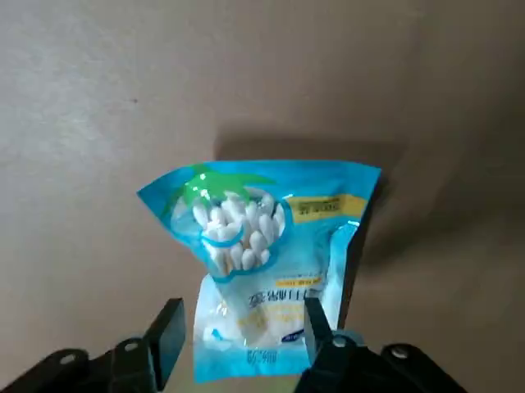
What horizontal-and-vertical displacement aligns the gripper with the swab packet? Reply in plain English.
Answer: The alignment correction needed for the swab packet in the tool frame is 1.2 centimeters right and 4.3 centimeters up.
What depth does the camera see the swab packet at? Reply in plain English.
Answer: The z-distance from the camera to the swab packet is 13.9 centimeters.
